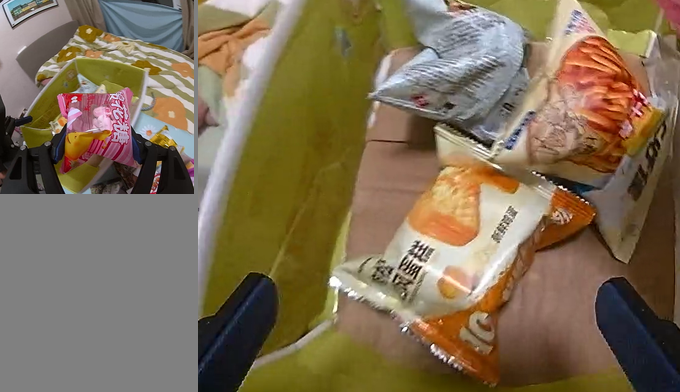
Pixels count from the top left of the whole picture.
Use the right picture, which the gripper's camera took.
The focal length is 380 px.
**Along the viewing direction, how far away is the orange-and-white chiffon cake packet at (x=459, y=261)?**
174 millimetres

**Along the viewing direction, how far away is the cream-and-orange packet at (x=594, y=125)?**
175 millimetres

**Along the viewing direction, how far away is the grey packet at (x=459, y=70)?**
201 millimetres

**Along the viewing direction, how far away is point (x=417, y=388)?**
176 millimetres

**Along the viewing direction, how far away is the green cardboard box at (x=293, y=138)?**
179 millimetres

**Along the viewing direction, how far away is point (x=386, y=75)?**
283 millimetres

